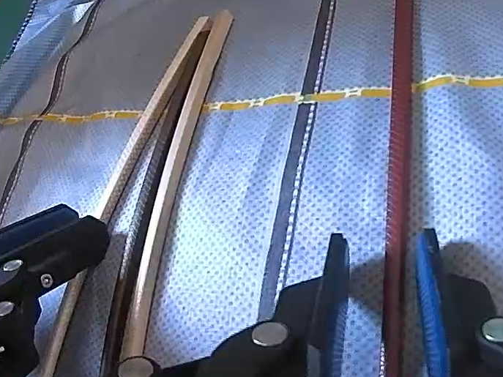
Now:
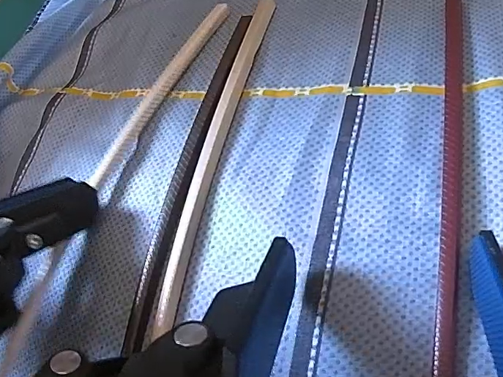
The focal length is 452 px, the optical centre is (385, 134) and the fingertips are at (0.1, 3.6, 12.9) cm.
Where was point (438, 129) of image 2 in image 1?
[386, 132]
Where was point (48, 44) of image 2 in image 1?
[25, 72]
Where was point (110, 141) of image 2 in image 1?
[83, 164]
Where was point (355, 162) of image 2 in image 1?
[306, 171]
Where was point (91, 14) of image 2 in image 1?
[63, 39]
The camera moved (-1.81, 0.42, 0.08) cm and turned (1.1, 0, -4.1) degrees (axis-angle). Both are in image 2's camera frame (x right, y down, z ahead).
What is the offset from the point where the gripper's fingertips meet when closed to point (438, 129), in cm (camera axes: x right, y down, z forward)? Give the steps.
Same point in image 1: (386, 132)
Lens distortion: small
Corrected for the turn = (386, 132) rotated by (-1.1, 0, 4.1) degrees = (386, 141)
Disparity in x = 386 - 438 = -52 px
Pixels from centre = 386 - 385 = 1 px
Depth = (focal length * move right - pixels from centre * move ahead) / disparity = (452 * (-1.81) - 1 * 0.08) / (-52) = (-818.12 - 0.08) / (-52) = -818.2 / (-52) = 15.7 cm
Right of the camera = (x - centre x) * depth / focal length = (438 - 385) * 15.7 / 452 = 1.8 cm
Down from the camera = (y - centre y) * depth / focal length = (129 - 134) * 15.7 / 452 = -0.2 cm
From the fingertips = (right, down, depth) - fingertips = (1.8, -0.2, 15.7) - (0.1, 3.6, 12.9) = (1.7, -3.8, 2.8) cm
Between the fingers? no
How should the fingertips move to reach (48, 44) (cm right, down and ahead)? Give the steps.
Same point in image 1: (25, 72)
Lens distortion: too large to triangulate
Depth ~ 22.0 cm
Right of the camera ~ -21.1 cm
Down from the camera ~ -5.6 cm
From the fingertips = (right, down, depth) - fingertips = (-21.1, -5.6, 22.0) - (0.1, 3.6, 12.9) = (-21.2, -9.2, 9.1) cm
Between the fingers? no
